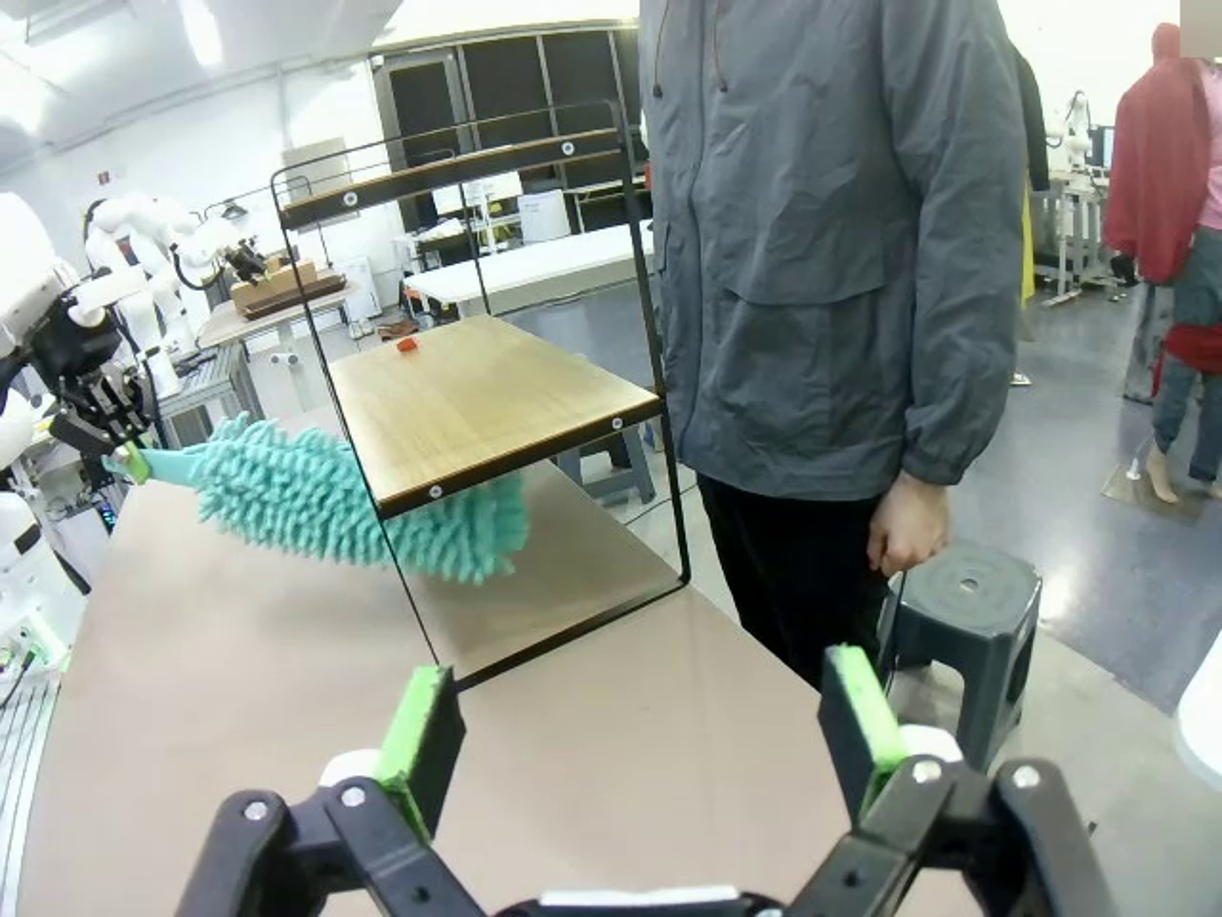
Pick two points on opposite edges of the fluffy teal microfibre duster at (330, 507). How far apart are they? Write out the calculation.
Actual span ≈ 9.3 cm
Edge pixels: (321, 556), (344, 441)
Span in the image = sqrt((344 - 321)^2 + (556 - 441)^2) = 117 px
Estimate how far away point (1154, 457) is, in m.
1.55
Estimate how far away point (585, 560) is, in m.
0.59
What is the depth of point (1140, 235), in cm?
137.3
